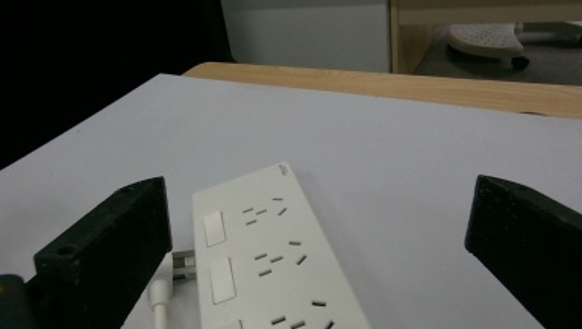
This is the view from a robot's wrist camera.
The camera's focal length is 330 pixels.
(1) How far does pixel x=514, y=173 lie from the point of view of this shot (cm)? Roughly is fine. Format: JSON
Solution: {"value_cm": 25}
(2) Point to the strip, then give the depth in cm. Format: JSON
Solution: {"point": [272, 273], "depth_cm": 19}
